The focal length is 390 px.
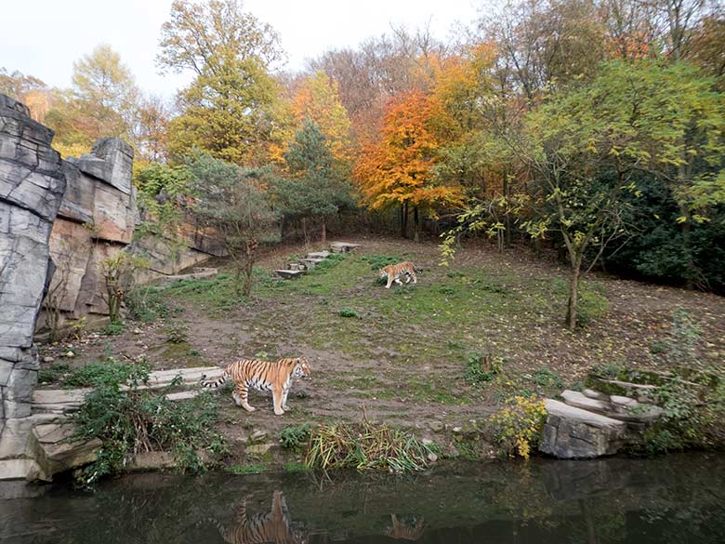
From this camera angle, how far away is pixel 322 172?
811 inches

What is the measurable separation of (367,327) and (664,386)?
6348mm

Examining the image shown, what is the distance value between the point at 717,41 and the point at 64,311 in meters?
20.2

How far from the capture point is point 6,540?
4.26m

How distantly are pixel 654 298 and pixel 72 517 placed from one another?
560 inches

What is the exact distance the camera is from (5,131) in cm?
623

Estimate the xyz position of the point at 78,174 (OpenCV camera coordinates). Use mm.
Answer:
(-7382, -2537, 10266)

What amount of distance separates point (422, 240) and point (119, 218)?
601 inches

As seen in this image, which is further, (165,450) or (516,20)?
(516,20)

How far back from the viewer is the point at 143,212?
18516 millimetres

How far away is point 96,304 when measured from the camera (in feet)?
34.1

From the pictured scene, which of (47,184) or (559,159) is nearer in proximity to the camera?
(47,184)

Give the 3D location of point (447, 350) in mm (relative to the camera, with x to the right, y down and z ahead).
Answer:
(1997, 1834, 9273)

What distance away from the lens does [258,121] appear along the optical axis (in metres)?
23.9

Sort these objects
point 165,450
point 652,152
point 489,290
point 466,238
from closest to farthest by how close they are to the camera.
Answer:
1. point 165,450
2. point 652,152
3. point 489,290
4. point 466,238

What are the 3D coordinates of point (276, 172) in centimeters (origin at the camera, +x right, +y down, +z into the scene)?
(-471, -544, 2161)

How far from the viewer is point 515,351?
9094mm

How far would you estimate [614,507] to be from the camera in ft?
16.5

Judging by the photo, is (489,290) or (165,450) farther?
(489,290)

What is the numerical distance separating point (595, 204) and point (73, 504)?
11423 mm

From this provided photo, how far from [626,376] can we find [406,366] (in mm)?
4192

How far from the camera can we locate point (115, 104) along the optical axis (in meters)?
23.8

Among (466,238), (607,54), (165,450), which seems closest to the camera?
(165,450)
